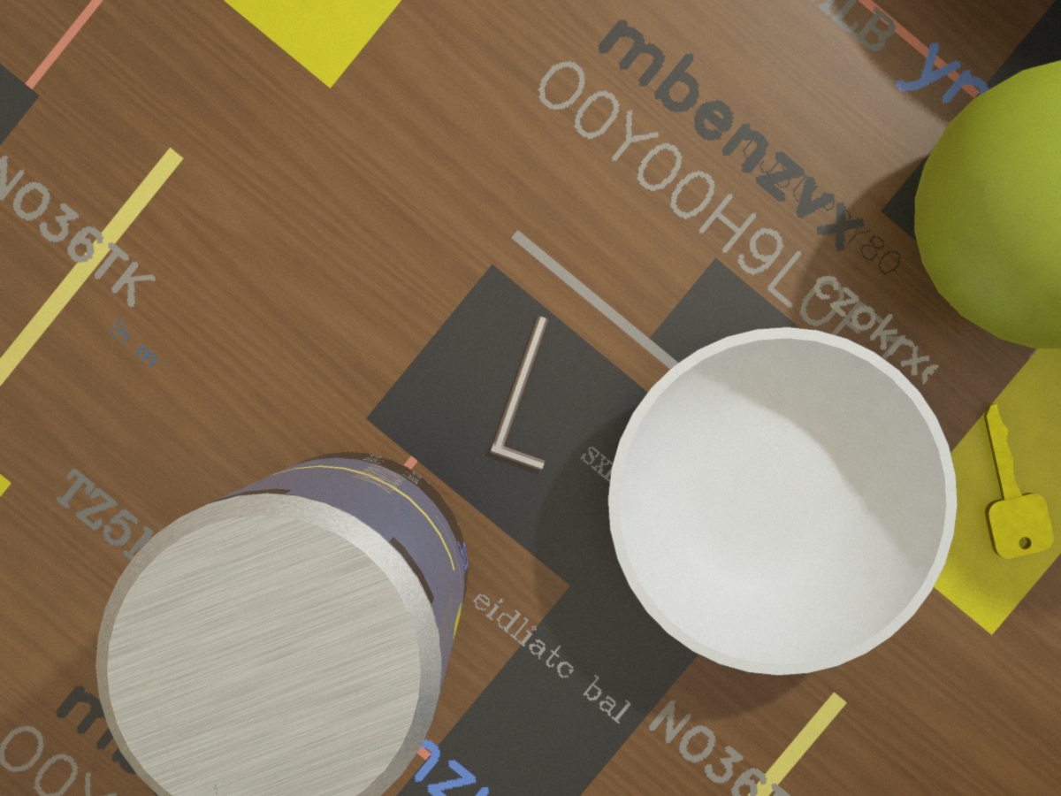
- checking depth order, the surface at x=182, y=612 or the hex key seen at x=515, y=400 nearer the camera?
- The surface at x=182, y=612.
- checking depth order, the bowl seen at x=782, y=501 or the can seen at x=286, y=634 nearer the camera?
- The can.
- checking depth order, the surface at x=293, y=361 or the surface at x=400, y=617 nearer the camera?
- The surface at x=400, y=617.
